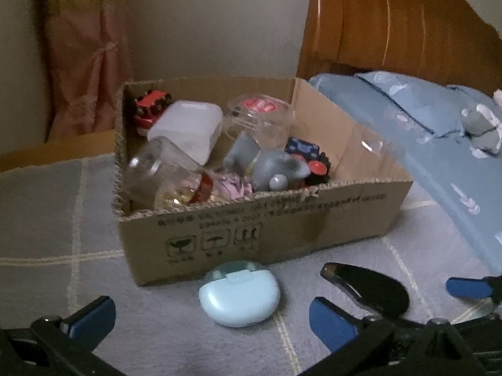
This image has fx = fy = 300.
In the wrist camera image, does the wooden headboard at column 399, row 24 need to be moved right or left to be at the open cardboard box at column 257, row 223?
left
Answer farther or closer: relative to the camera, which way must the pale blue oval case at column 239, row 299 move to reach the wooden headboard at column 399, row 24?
farther
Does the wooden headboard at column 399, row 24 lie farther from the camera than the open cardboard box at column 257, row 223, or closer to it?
farther
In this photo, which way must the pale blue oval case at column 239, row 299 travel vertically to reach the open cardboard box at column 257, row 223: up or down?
up
